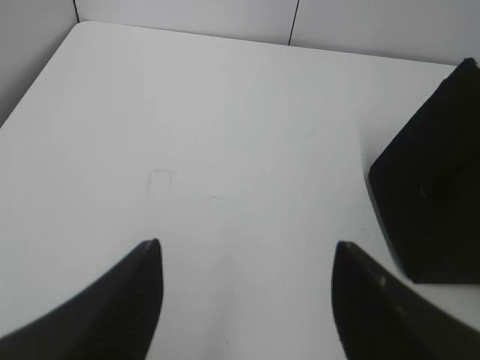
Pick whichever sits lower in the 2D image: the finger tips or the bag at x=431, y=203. the finger tips
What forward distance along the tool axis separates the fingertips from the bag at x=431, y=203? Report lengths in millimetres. 184
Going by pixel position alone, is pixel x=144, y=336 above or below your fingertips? below
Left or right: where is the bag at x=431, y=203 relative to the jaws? right
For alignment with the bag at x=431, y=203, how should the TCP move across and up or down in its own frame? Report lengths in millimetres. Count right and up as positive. 157, -65
